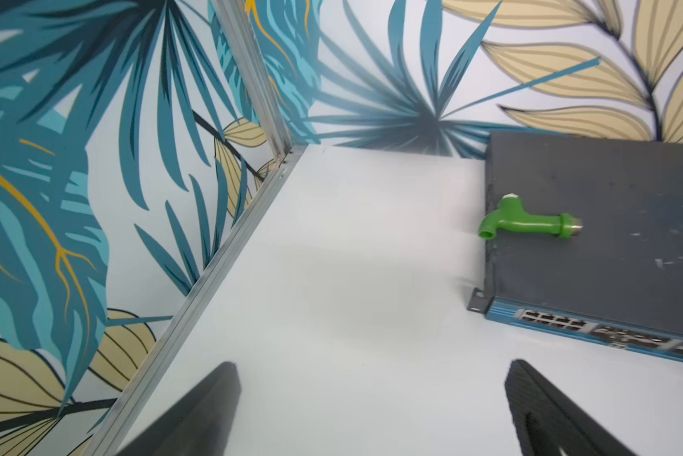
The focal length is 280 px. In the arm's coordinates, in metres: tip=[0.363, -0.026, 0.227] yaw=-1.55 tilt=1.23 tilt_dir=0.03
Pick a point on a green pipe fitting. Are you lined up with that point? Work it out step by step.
Green pipe fitting: pixel (528, 224)
Spot straight below the gripper: (379, 448)
Offset right in the image ≈ 0.175 m
Offset up in the image ≈ 0.179 m
Image right, in the arm's axes = (cos(yaw), sin(yaw)) = (cos(-1.55), sin(-1.55)) = (0.021, -1.000)
Image up, in the arm's axes = (-sin(yaw), cos(yaw)) = (1.000, 0.021)
Move = offset right × image right + offset up × image up = 0.175 × (0.021, -1.000) + 0.179 × (1.000, 0.021) = (0.183, -0.171) m
Goal = tip + move = (0.363, -0.026) + (0.183, -0.171) = (0.546, -0.197) m
Distance to move = √(0.183² + (-0.171)²) = 0.250 m
Lined up (within 0.02 m)? 0.250 ≥ 0.02, so no
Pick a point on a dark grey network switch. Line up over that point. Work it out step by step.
Dark grey network switch: pixel (619, 233)
Spot straight below the gripper: (379, 448)
Offset right in the image ≈ 0.280 m
Offset up in the image ≈ 0.172 m
Image right, in the arm's axes = (cos(yaw), sin(yaw)) = (cos(-1.55), sin(-1.55)) = (0.021, -1.000)
Image up, in the arm's axes = (-sin(yaw), cos(yaw)) = (1.000, 0.021)
Move = offset right × image right + offset up × image up = 0.280 × (0.021, -1.000) + 0.172 × (1.000, 0.021) = (0.178, -0.276) m
Goal = tip + move = (0.363, -0.026) + (0.178, -0.276) = (0.541, -0.302) m
Distance to move = √(0.178² + (-0.276)²) = 0.328 m
Lined up already (within 0.02 m)? 0.328 ≥ 0.02, so no
